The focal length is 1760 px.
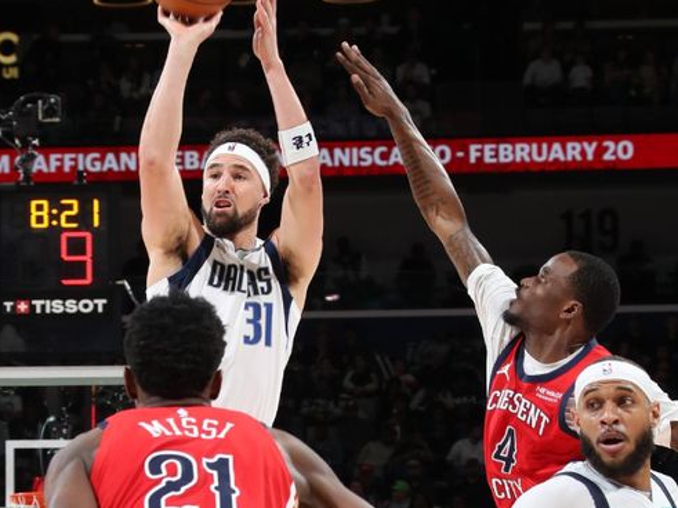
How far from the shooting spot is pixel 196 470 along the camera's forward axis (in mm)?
3640

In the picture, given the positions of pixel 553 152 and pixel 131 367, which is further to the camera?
pixel 553 152

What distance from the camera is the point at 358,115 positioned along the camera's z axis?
19239mm

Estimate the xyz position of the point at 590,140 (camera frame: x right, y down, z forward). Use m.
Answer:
(2.76, -1.25, 19.38)

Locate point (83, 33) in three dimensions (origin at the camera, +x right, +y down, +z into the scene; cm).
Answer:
(-337, -290, 2304)

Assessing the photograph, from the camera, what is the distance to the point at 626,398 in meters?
4.84

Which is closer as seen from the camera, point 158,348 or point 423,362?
point 158,348

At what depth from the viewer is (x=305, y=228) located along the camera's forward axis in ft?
19.8

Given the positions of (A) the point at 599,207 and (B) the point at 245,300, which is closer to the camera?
(B) the point at 245,300

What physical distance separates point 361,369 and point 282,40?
4.63 metres

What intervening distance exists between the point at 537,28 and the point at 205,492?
19.0 m

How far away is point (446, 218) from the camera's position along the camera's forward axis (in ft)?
22.0

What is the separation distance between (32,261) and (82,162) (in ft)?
27.0

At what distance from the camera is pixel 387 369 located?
19.3 m

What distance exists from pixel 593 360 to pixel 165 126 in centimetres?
162

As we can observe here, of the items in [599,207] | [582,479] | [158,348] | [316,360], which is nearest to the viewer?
[158,348]

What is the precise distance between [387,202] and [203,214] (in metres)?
17.0

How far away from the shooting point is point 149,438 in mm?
3666

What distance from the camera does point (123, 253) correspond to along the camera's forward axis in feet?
66.8

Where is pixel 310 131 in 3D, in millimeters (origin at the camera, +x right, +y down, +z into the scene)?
(-101, -428, 6144)

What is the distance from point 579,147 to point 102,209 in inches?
381

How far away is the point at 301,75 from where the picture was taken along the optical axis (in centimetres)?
1996

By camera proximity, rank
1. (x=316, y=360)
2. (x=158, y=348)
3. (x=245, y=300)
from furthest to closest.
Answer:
(x=316, y=360), (x=245, y=300), (x=158, y=348)
